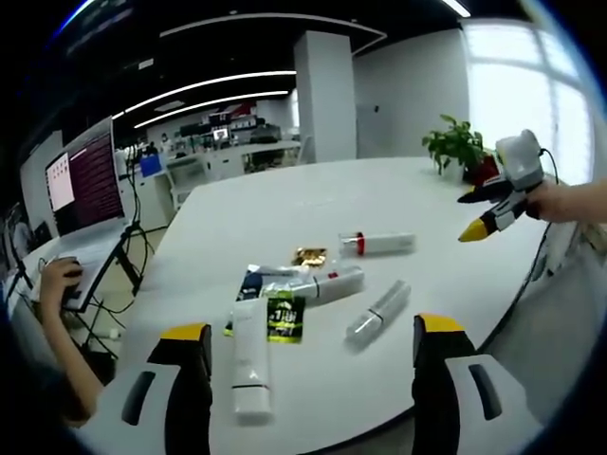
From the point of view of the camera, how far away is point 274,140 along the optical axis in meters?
2.940

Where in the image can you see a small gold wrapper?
(307, 256)

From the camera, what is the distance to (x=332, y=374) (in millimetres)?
197

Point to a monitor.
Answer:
[81,180]

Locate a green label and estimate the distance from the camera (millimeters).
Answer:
[285, 318], 278 millimeters

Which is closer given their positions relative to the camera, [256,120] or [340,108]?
[340,108]

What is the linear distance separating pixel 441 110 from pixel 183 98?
20.294 feet

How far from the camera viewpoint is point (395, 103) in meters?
2.526

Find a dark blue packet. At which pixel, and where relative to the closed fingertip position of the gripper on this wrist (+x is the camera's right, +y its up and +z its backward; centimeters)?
(249, 282), offset (-10.2, -5.0, -22.1)

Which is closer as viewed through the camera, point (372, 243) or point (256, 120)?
point (372, 243)

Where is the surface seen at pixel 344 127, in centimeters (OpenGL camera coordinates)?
(56.9, 153.7, -279.8)

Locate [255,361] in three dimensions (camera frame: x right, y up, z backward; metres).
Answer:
(-0.063, -0.162, -0.198)

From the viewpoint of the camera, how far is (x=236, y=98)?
4.713 meters

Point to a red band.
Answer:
(360, 244)

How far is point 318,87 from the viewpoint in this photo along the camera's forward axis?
237.4cm

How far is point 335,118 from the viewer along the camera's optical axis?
8.792 feet

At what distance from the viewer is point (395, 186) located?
77.9cm

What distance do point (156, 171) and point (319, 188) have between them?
2.412 m

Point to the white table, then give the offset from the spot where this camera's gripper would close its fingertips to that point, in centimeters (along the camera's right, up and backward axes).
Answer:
[285,204], offset (-7.4, 12.8, -54.5)

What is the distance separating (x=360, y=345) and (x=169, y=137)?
659.1cm

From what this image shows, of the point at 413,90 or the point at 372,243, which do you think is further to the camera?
the point at 413,90

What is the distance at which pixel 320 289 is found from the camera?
29.9 cm

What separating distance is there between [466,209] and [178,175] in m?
2.158
